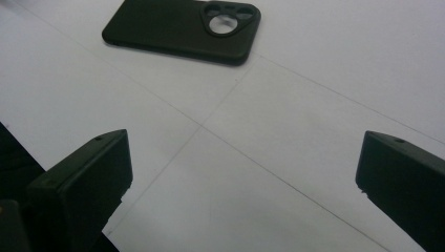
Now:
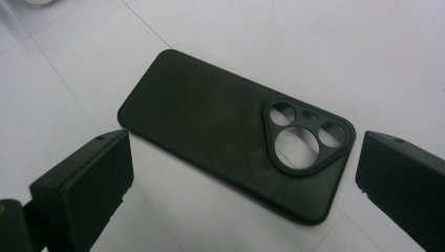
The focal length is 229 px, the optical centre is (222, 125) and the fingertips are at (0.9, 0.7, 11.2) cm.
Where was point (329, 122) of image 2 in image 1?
[242, 8]
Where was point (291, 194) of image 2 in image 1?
[220, 46]
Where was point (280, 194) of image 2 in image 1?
[213, 48]
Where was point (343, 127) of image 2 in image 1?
[251, 8]
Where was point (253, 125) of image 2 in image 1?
[194, 17]
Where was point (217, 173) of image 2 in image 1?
[172, 47]
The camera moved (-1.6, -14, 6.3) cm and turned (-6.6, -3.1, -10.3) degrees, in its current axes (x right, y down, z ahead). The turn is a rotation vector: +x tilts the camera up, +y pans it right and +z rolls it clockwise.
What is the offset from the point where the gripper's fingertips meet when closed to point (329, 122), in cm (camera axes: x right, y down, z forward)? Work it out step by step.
In image 1: (242, 8)
Lens distortion: small
Without the rotation = (242, 8) rotated by (6.6, 3.1, 10.3) degrees = (281, -21)
Parallax in y = -21 − 122 = -143 px
Pixels from centre = -21 − 125 = -146 px
Depth = (focal length × move down − pixels from centre × move ahead) / parallax = (229 × (-14) − (-146) × 6.3) / (-143) = (-3206 − (-919.8)) / (-143) = -2286.2 / (-143) = 16.0 cm
Right of the camera = (x − centre x) × depth / focal length = (329 − 222) × 16.0 / 229 = 7.5 cm
Down from the camera = (y − centre y) × depth / focal length = (122 − 125) × 16.0 / 229 = -0.2 cm
Offset = (right, down, depth) − fingertips = (7.5, -0.2, 16.0) − (0.9, 0.7, 11.2) = (6.6, -0.9, 4.8) cm
Would closing now pinch that exact spot? no
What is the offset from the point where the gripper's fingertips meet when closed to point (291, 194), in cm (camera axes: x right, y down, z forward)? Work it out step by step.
In image 1: (220, 46)
Lens distortion: small
Without the rotation = (220, 46) rotated by (6.6, 3.1, 10.3) degrees = (250, 17)
Parallax in y = 17 − 194 = -177 px
Pixels from centre = 17 − 125 = -108 px
Depth = (focal length × move down − pixels from centre × move ahead) / parallax = (229 × (-14) − (-108) × 6.3) / (-177) = (-3206 − (-680.4)) / (-177) = -2525.6 / (-177) = 14.3 cm
Right of the camera = (x − centre x) × depth / focal length = (291 − 222) × 14.3 / 229 = 4.3 cm
Down from the camera = (y − centre y) × depth / focal length = (194 − 125) × 14.3 / 229 = 4.3 cm
Offset = (right, down, depth) − fingertips = (4.3, 4.3, 14.3) − (0.9, 0.7, 11.2) = (3.4, 3.6, 3.1) cm
Would closing now pinch that exact spot? no
